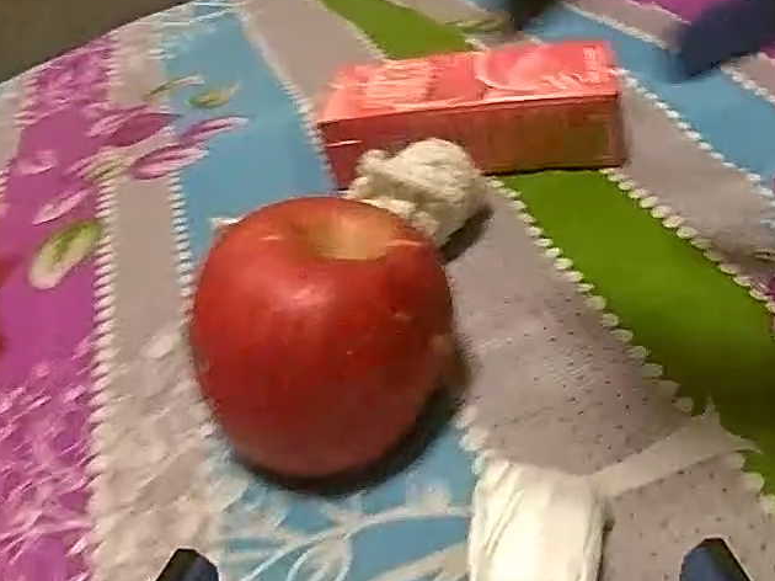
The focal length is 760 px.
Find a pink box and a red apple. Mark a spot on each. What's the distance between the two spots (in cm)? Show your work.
Pink box: pixel (523, 105), depth ≈ 30.4 cm
Red apple: pixel (319, 332), depth ≈ 19.5 cm
Difference in the image plane ≈ 12.1 cm
Depth difference = 30.4 − 19.5 = 10.9 cm
Distance = √(difference in the image plane² + depth difference²) = √(12.1² + 10.9²) = 16.3 cm
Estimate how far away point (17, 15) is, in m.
0.811
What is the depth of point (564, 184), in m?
0.309
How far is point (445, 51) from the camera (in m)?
0.437
